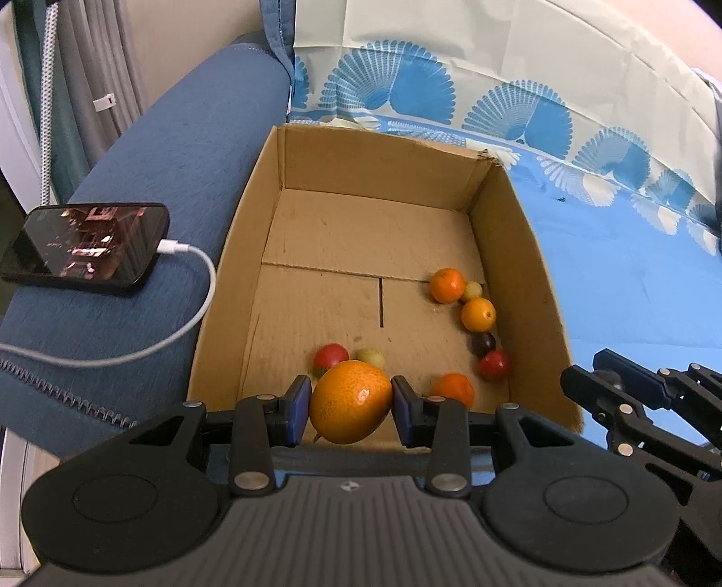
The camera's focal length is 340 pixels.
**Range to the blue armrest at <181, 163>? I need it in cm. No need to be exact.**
Depth: 28 cm.

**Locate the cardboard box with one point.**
<235, 280>

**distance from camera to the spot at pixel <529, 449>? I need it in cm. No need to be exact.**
I'd say 7 cm.

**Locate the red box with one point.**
I can't tell, because I don't see any red box.

